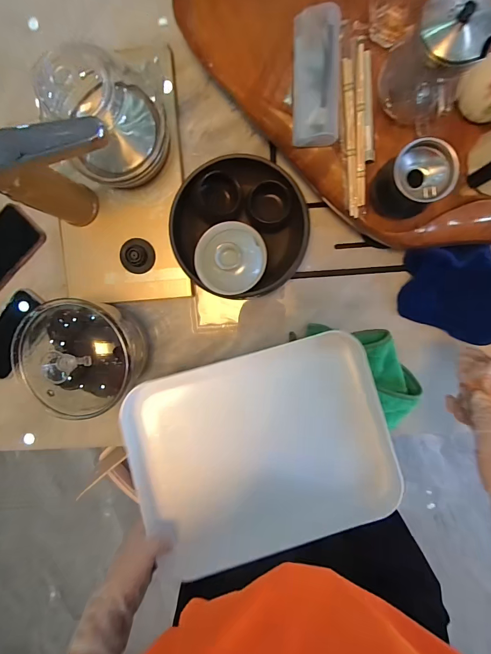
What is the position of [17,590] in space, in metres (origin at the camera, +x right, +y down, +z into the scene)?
(-0.820, 0.950, 1.202)

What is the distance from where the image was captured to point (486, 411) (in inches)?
13.30

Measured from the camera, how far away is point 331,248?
0.517 metres

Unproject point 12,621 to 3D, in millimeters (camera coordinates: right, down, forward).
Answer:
(-849, 1072, 1213)

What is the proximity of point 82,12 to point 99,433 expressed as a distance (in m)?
0.684

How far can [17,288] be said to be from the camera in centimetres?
53.5

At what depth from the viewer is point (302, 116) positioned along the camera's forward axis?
0.411m

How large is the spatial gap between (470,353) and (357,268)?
194 mm

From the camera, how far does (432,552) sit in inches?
41.43

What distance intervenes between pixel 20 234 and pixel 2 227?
0.046m

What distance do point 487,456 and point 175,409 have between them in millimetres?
349

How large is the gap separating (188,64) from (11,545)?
5.052ft

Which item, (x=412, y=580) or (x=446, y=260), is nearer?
(x=412, y=580)

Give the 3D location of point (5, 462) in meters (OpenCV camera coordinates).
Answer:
(-0.813, 0.457, 1.128)

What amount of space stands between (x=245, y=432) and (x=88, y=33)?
2.095 ft

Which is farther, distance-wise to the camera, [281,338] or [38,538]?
[38,538]

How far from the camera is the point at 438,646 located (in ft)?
0.956

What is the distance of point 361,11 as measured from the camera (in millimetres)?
406

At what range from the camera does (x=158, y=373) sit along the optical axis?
537mm

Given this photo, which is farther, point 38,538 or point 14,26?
point 38,538

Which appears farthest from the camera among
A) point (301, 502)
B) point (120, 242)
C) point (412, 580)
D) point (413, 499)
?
point (413, 499)

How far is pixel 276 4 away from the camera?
0.412 m

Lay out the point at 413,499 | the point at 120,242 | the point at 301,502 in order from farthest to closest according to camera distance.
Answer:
1. the point at 413,499
2. the point at 120,242
3. the point at 301,502
